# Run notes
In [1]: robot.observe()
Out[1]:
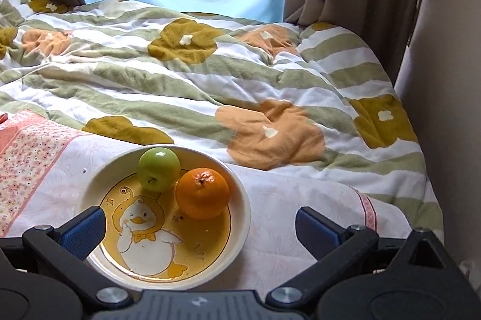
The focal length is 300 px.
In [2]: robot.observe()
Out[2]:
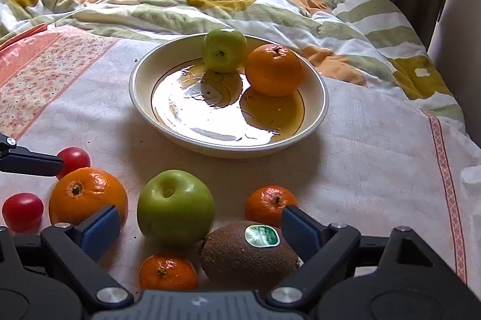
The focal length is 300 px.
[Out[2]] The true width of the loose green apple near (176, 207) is 5 centimeters.
